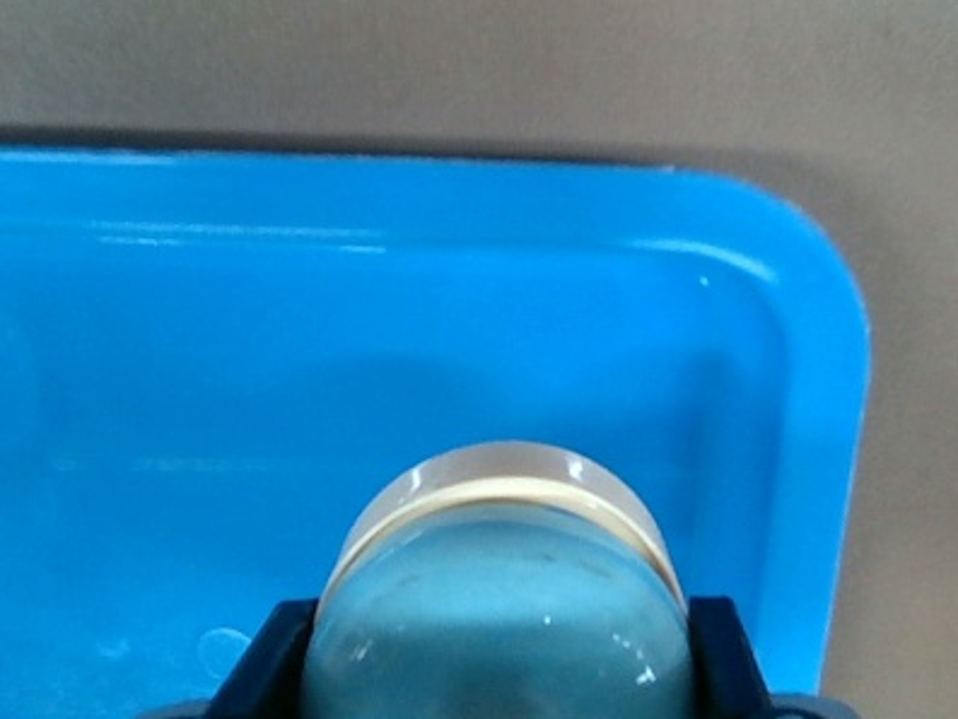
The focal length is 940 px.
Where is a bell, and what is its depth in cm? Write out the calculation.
Position in the image: (505, 659)
Opposite edges: (305, 657), (691, 657)
Size in pixels = 691 - 305 = 386 px
True size: about 5.4 cm
Depth = focal length * true size / size in pixels = 940 * 5.4 / 386 = 13.2 cm
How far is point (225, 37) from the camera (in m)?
0.183
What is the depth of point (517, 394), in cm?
20.4
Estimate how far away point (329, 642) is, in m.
0.128
